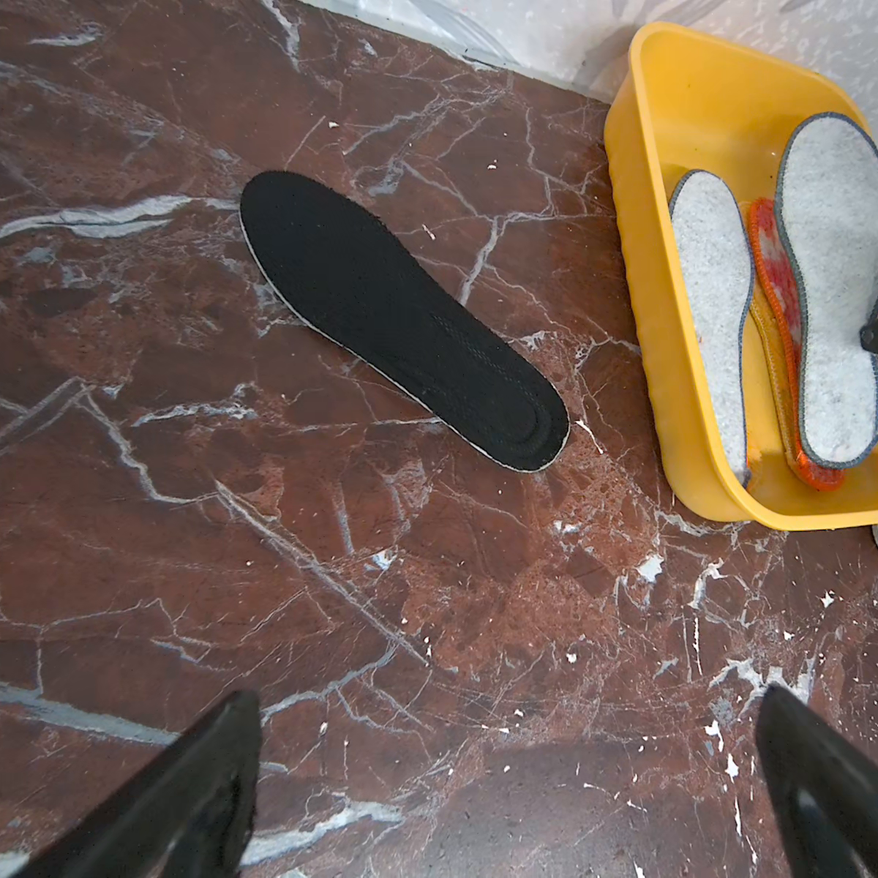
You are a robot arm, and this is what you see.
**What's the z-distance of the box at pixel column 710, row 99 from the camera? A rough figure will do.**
42 cm

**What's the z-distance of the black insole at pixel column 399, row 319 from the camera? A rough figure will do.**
30 cm

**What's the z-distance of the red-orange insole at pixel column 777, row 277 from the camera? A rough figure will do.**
40 cm

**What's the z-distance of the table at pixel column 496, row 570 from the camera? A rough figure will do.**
29 cm

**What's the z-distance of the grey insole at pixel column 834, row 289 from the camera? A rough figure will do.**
37 cm

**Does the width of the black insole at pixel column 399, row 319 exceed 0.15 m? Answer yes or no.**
no

